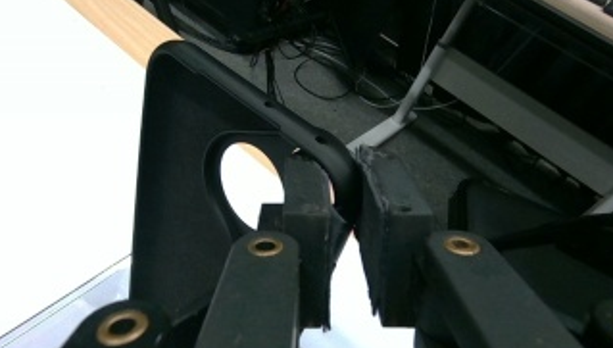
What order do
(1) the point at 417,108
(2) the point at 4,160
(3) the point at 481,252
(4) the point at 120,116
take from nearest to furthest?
(3) the point at 481,252
(2) the point at 4,160
(4) the point at 120,116
(1) the point at 417,108

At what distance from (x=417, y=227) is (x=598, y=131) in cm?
166.8

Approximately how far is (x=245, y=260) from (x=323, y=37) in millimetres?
2074

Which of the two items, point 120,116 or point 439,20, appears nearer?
point 120,116

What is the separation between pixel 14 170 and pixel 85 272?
94 mm

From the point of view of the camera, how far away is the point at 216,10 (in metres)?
1.603

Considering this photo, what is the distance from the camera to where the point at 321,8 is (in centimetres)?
195.7

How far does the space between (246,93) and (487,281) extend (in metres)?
0.081

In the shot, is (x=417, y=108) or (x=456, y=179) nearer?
(x=456, y=179)

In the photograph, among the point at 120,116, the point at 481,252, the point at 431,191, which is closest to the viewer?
the point at 481,252

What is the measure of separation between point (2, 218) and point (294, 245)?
258 millimetres

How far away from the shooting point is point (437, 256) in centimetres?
6.9

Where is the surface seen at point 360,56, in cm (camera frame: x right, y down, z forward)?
(24.4, -53.1, 186.8)

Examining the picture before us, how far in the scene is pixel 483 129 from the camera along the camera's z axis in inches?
74.05

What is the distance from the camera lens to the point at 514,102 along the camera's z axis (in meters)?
1.412

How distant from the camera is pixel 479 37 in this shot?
147.0 centimetres

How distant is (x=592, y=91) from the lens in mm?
1451

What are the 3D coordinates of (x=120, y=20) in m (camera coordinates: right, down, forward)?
(-0.219, -0.181, 0.481)

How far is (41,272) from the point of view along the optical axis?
24.0 centimetres

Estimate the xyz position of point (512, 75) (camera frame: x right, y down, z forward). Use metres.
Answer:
(0.755, -0.360, 1.514)

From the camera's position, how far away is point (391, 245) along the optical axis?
0.260 ft

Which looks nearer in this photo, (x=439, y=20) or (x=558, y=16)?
(x=558, y=16)

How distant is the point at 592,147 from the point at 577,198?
536mm
